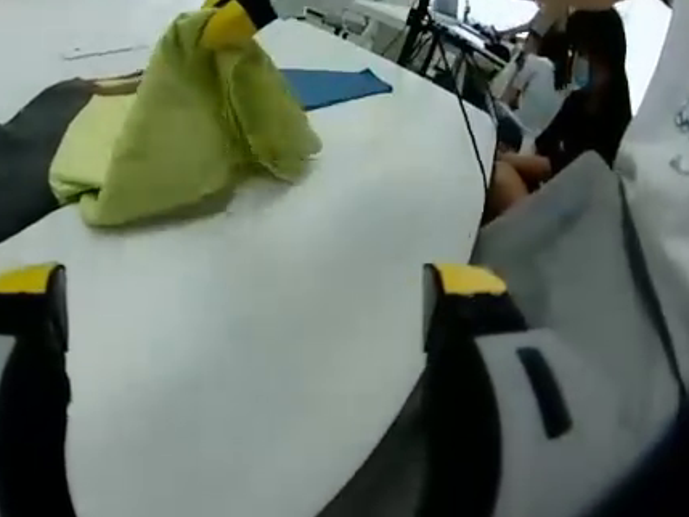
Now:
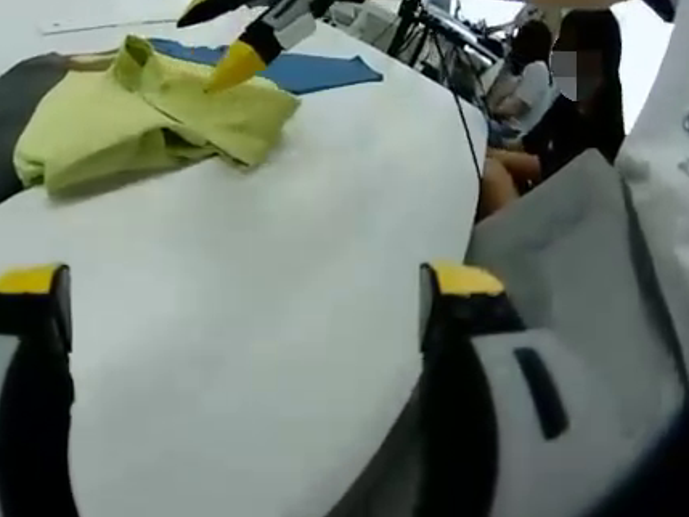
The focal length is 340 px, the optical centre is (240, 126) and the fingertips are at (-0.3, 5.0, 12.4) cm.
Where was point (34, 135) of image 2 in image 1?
[66, 156]
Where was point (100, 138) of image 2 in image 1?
[131, 159]
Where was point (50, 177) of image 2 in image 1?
[86, 196]
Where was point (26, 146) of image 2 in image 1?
[60, 167]
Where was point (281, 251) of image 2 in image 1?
[302, 260]
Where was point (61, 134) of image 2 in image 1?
[93, 154]
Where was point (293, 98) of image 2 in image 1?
[308, 115]
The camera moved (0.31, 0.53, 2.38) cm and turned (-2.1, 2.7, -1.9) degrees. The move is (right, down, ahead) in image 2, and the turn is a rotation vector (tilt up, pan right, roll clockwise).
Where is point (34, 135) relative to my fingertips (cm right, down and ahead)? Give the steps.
In image 1: (66, 156)
Lens distortion: too large to triangulate
Depth by eye ≈ 24.7 cm
Right of the camera ≈ -17.3 cm
Down from the camera ≈ 0.8 cm
From the fingertips = (right, down, depth) - fingertips = (-17.3, 0.8, 24.7) - (-0.3, 5.0, 12.4) = (-17.0, -4.2, 12.3) cm
Between the fingers? no
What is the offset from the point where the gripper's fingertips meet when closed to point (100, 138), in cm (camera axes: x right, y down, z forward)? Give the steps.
In image 1: (131, 159)
Lens distortion: too large to triangulate
Depth by eye ≈ 24.7 cm
Right of the camera ≈ -10.9 cm
Down from the camera ≈ 0.9 cm
From the fingertips = (right, down, depth) - fingertips = (-10.9, 0.9, 24.7) - (-0.3, 5.0, 12.4) = (-10.6, -4.1, 12.3) cm
Between the fingers? no
